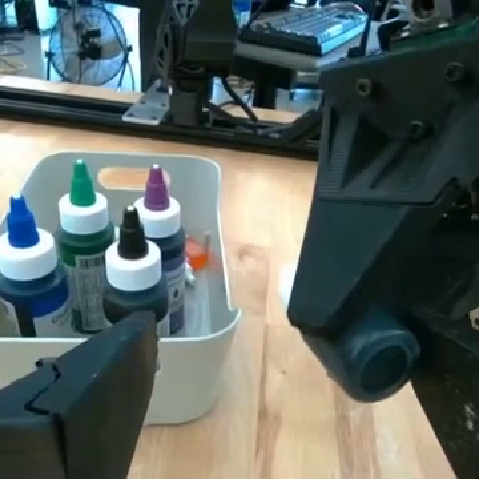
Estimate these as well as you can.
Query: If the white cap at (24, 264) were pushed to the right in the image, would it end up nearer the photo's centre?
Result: yes
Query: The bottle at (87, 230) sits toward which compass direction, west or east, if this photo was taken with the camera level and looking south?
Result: east
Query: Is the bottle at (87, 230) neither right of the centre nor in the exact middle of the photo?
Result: yes
